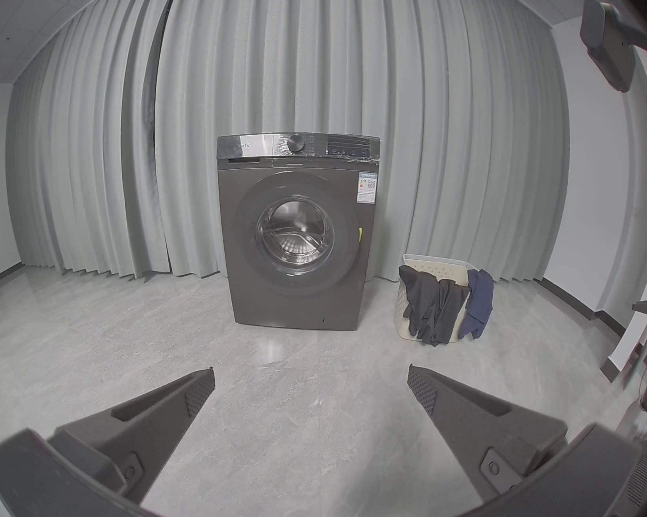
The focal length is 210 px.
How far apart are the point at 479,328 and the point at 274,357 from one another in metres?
0.91

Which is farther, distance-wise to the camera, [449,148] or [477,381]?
[449,148]

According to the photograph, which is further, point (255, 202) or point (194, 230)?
point (194, 230)

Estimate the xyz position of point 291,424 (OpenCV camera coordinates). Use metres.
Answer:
(-0.091, 0.515, 0.524)

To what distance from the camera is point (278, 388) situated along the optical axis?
646 mm

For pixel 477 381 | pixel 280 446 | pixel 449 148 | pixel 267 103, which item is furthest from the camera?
pixel 449 148

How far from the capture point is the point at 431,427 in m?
0.51

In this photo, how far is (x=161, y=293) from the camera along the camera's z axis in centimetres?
111.9

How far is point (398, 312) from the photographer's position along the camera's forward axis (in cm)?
98.9

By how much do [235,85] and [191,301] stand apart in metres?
1.37

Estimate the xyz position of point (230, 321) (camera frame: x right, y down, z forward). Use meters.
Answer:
(-0.472, 0.323, 0.962)

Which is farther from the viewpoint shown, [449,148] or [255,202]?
[449,148]

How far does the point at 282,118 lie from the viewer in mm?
1039

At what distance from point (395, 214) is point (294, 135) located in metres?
0.91

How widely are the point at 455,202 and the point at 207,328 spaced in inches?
67.38

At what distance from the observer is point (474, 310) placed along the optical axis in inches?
29.34

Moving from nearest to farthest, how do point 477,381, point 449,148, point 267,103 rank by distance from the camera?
point 477,381 < point 267,103 < point 449,148

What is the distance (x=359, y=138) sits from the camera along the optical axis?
2.172 feet

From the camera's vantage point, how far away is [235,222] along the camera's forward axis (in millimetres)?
727

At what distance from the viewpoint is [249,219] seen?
73.7cm

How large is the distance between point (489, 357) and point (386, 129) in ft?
4.40

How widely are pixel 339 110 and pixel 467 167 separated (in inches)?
36.83

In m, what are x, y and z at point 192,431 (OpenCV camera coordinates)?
(-0.392, 0.533, 0.432)
